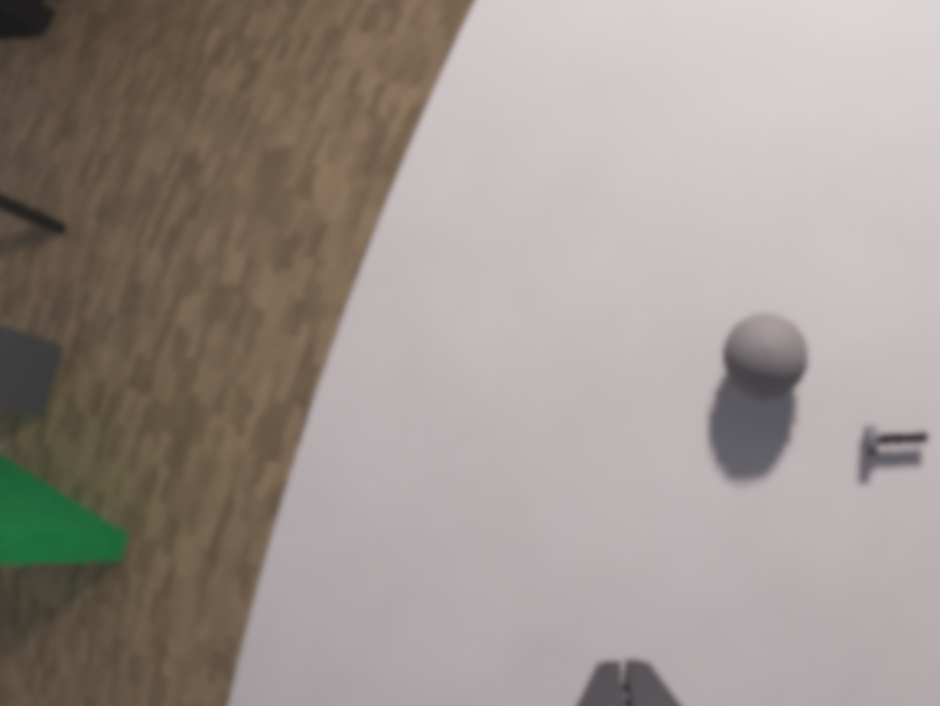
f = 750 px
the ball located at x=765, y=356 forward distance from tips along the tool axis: 7.4 in.
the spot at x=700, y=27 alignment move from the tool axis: Right: 2.5 in / up: 7.8 in.
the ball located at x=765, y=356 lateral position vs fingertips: Right: 2.9 in.
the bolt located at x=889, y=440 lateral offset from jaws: Right: 5.4 in.
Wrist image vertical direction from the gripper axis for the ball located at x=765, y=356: Up.
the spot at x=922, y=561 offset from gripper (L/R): Right: 6.2 in.
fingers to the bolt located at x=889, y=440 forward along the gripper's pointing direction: 7.5 in.
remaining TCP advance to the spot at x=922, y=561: 6.8 in.
